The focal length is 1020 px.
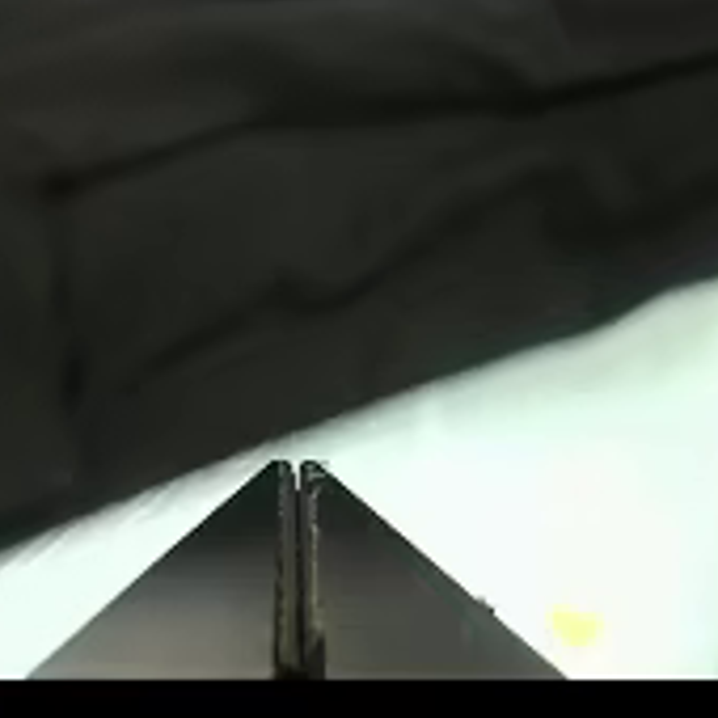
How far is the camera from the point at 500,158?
37.1 cm

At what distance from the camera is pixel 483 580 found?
37.4cm

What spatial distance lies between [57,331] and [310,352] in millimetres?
84

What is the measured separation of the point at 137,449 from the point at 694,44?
27.9cm

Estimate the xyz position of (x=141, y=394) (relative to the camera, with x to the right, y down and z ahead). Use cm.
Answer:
(-6.4, 1.1, 29.8)

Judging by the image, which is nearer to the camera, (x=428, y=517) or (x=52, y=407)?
(x=52, y=407)

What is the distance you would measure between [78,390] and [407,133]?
14.4 cm

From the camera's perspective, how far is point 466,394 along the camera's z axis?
0.369 metres

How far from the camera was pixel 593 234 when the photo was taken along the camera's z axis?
1.300 ft

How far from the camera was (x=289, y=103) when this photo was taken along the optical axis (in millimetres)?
323

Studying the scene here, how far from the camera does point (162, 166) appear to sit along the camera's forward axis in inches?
11.81

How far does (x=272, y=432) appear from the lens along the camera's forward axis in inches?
12.69

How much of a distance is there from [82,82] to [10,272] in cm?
5.9

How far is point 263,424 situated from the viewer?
0.321 m

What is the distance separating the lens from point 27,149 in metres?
0.277

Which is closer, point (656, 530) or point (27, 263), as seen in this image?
point (27, 263)

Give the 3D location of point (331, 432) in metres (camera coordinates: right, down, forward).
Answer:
(-0.009, 0.024, 0.335)

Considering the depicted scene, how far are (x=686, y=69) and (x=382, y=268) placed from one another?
0.541 ft

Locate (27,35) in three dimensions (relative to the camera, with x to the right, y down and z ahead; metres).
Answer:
(-0.092, -0.090, 0.276)

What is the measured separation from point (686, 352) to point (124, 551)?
0.835ft

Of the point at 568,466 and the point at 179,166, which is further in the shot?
the point at 568,466
